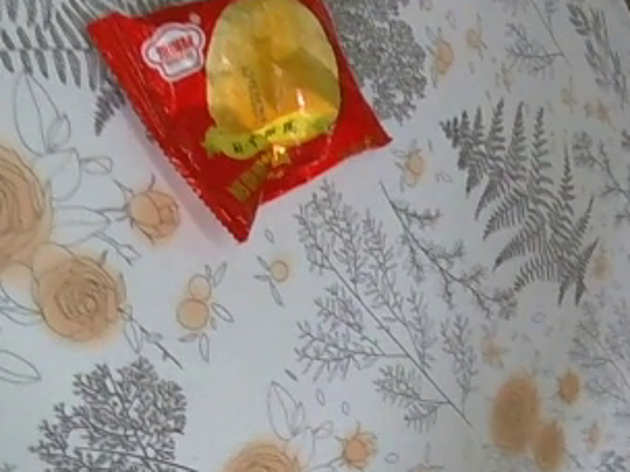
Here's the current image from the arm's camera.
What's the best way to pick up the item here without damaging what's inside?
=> Grip it gently, without squeezing hard.
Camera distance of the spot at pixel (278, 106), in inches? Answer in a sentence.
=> The depth of the spot at pixel (278, 106) is 12.3 in.
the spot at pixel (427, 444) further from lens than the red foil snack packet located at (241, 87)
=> yep
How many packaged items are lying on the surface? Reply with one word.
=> One
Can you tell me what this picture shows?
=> A shiny red and yellow food packet lies on a white surface printed with grey ferns, branches and soft orange flowers.
